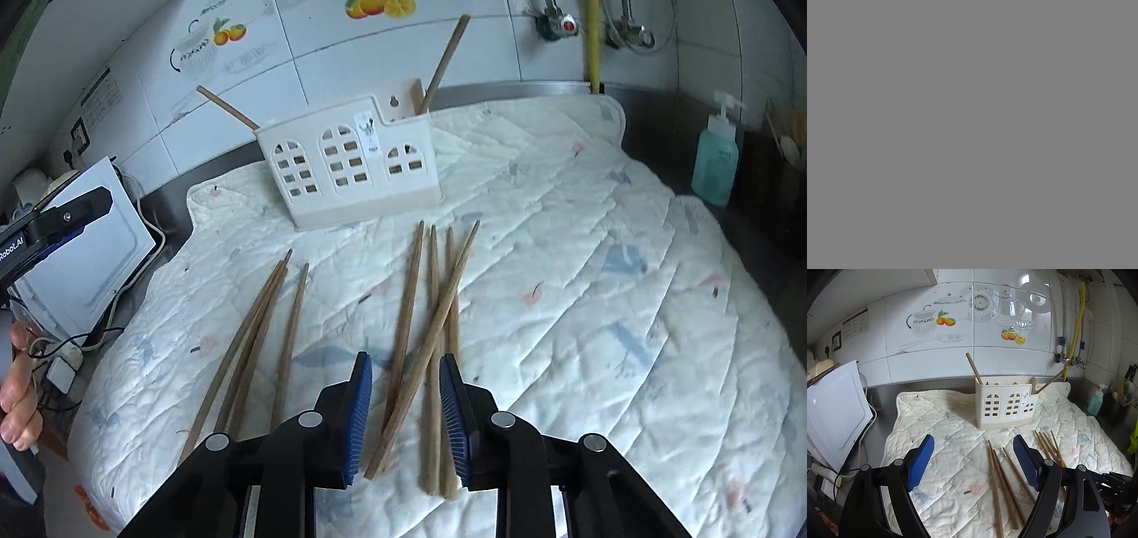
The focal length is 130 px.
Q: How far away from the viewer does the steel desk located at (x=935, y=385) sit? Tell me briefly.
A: Close to 0.439 m.
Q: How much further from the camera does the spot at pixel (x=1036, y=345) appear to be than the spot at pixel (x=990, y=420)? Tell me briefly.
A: By about 0.073 m.
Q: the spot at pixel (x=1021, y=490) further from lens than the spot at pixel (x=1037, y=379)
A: no
